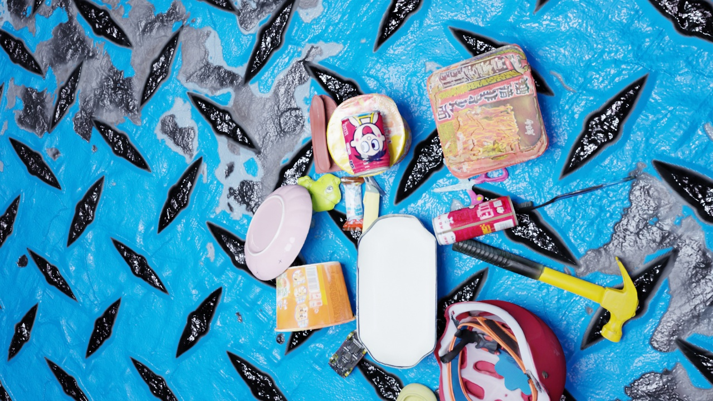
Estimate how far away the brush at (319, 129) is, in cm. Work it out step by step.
Opposite edges: (322, 95), (327, 172)
Actual size across the line of sight ≈ 14.5 cm
Size in the image = √((327 − 322)² + (172 − 95)²) = 77 px
Focal length ≈ 510 px
Depth = focal length × actual size ÷ size in the image = 510 × 14.5 ÷ 77 = 96.0 cm
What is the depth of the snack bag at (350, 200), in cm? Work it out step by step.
Opposite edges: (352, 176), (352, 230)
Actual size across the line of sight ≈ 10.2 cm
Size in the image = 230 − 176 = 54 px
Depth = focal length × actual size ÷ size in the image = 510 × 10.2 ÷ 54 = 96.3 cm
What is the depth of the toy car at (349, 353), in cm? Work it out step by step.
Opposite edges: (355, 331), (329, 364)
Actual size across the line of sight ≈ 8.3 cm
Size in the image = √((355 − 329)² + (364 − 331)²) = 42 px
Depth = focal length × actual size ÷ size in the image = 510 × 8.3 ÷ 42 = 100.8 cm
